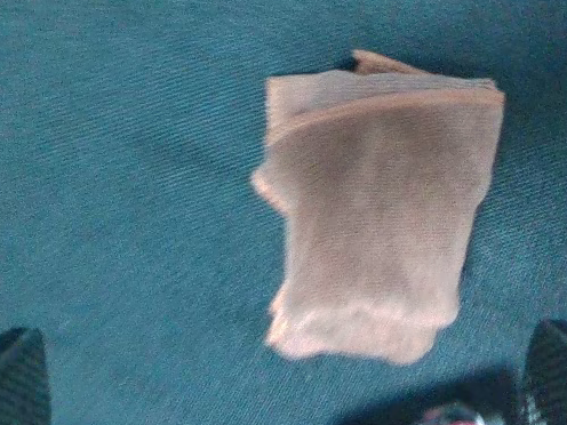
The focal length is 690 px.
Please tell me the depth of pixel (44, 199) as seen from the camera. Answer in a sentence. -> The depth of pixel (44, 199) is 28.8 cm.
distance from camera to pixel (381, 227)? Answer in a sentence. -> Pixel (381, 227) appears at a camera distance of 24.2 cm.
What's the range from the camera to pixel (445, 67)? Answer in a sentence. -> Seen from the camera, pixel (445, 67) lies at a depth of 28.6 cm.
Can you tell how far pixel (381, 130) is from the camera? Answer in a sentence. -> From the lens, pixel (381, 130) is about 25.0 cm away.
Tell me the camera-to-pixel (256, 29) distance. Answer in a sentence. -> Pixel (256, 29) lies at roughly 28.6 cm from the camera.
